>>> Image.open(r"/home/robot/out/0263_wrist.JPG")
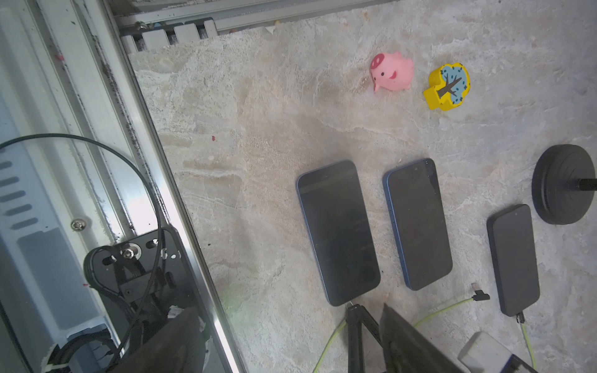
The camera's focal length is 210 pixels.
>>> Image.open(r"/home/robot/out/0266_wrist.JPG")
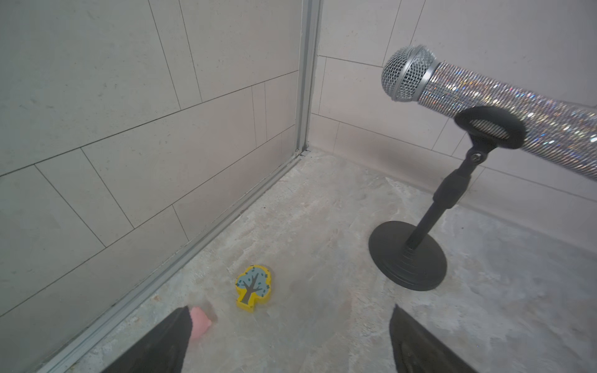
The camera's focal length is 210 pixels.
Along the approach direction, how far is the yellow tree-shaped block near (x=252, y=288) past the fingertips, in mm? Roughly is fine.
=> 128 mm
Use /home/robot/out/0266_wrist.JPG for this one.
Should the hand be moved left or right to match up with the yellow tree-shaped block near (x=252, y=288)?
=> left
